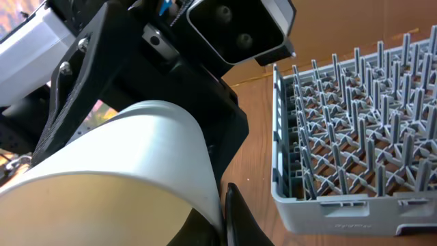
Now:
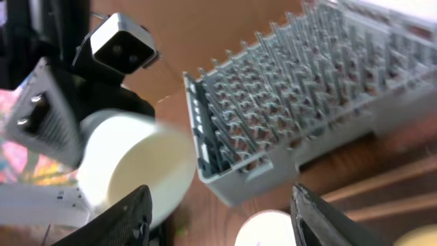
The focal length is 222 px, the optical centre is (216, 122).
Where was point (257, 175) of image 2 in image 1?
[343, 217]
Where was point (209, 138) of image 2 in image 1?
[286, 147]
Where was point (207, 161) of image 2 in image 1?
[280, 174]
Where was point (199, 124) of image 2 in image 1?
[279, 128]
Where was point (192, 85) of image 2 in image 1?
[278, 81]
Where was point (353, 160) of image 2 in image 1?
out of view
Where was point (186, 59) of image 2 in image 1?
hidden
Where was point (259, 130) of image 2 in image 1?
[350, 158]
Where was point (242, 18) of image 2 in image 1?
[362, 19]
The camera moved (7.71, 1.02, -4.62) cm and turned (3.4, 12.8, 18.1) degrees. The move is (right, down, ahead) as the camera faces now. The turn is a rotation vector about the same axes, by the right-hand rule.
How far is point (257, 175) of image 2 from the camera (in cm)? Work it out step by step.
Same point in image 1: (343, 217)
Lens distortion: small
With the camera's turn undone = (343, 217) rotated by (-3.4, -12.8, -18.1) degrees = (309, 188)
Disparity in x = 309 - 257 = 52 px
Pixels from centre = 309 - 216 = 93 px
Depth = (focal length · move right - pixels from centre · move ahead) / disparity = (222 · 7.71 - 93 · (-4.62)) / 52 = (1711.62 - (-429.66)) / 52 = 2141.28 / 52 = 41.2 cm
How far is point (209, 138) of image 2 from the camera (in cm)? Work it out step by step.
Same point in image 1: (286, 147)
Lens distortion: small
With the camera's turn undone = (286, 147) rotated by (-3.4, -12.8, -18.1) degrees = (241, 144)
Disparity in x = 241 - 209 = 32 px
Pixels from centre = 241 - 216 = 25 px
Depth = (focal length · move right - pixels from centre · move ahead) / disparity = (222 · 7.71 - 25 · (-4.62)) / 32 = (1711.62 - (-115.5)) / 32 = 1827.12 / 32 = 57.1 cm
